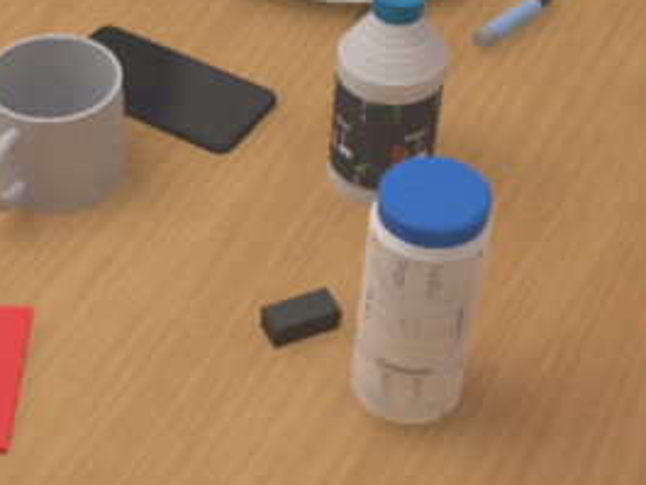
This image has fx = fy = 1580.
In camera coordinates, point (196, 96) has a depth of 1056 mm.
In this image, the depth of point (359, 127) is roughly 959 mm.
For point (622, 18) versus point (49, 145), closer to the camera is point (49, 145).
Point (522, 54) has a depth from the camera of 1119 mm.
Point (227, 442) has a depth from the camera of 858 mm.
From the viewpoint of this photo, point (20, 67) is 991 mm away.
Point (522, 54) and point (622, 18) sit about 86 mm from each other.
